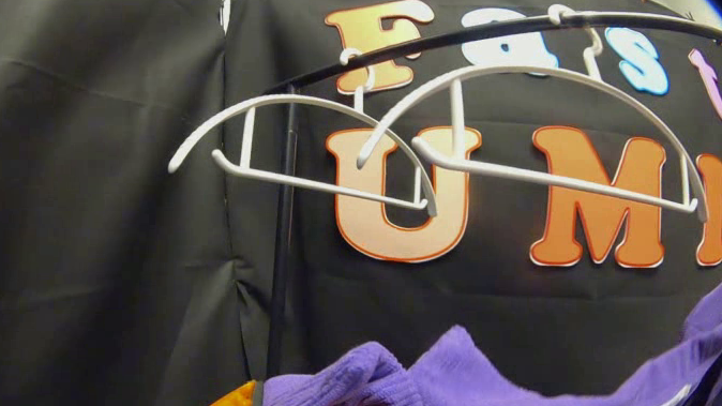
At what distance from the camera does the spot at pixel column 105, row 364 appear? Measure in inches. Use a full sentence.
Measured from the camera, the spot at pixel column 105, row 364 is 15.4 in away.
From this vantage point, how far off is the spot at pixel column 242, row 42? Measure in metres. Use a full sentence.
Relative to the camera, the spot at pixel column 242, row 42 sits at a depth of 0.886 m.
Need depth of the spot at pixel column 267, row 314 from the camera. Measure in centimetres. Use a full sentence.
The spot at pixel column 267, row 314 has a depth from the camera of 77.9 cm.
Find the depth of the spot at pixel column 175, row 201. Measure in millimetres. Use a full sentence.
The z-distance from the camera to the spot at pixel column 175, row 201 is 645 mm.
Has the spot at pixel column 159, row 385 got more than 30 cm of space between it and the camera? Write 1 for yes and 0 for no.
1
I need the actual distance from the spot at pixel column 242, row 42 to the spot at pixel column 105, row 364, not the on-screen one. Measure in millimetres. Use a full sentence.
Going straight from the spot at pixel column 242, row 42 to the spot at pixel column 105, row 364 covers 1006 mm.
